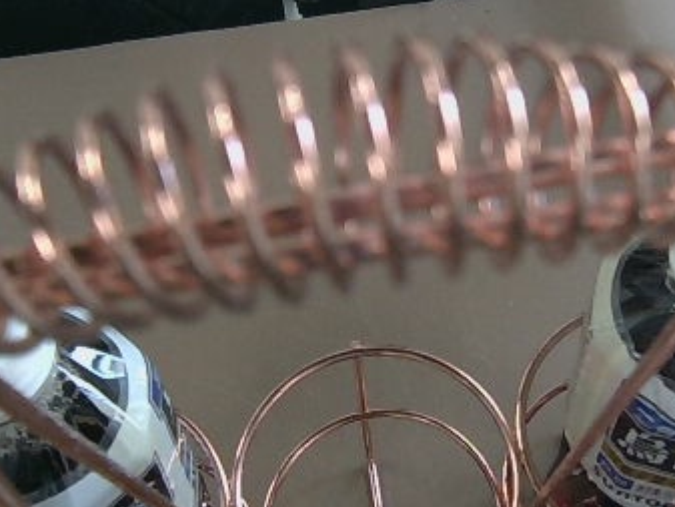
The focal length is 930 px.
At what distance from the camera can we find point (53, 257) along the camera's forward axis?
0.278 ft

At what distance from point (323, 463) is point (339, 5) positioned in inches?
12.20

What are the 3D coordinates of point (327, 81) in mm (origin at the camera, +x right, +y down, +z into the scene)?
(-5, -92, 505)

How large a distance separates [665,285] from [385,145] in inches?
5.94

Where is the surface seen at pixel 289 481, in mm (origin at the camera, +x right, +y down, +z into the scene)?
(-20, 96, 391)

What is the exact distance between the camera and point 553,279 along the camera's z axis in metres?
0.432

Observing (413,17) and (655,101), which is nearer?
(655,101)

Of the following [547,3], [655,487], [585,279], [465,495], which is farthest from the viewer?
[547,3]

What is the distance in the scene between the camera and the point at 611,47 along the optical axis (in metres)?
0.504

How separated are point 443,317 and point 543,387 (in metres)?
0.056

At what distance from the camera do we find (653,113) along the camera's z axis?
3.98 inches

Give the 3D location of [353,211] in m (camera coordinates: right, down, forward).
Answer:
(0.001, -0.004, 0.084)

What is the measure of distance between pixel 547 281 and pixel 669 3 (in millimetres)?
197

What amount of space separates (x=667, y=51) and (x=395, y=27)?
15.0 centimetres

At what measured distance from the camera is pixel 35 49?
0.583 metres

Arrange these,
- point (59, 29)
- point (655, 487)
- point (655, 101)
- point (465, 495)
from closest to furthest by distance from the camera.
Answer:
point (655, 101) < point (655, 487) < point (465, 495) < point (59, 29)

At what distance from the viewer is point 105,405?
22.4 cm

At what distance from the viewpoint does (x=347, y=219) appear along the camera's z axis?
3.29 inches

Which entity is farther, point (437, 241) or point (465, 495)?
point (465, 495)

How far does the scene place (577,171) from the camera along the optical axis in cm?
8.3

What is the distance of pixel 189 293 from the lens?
0.276 feet

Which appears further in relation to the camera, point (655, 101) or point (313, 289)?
point (313, 289)

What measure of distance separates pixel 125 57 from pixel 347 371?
0.227 meters
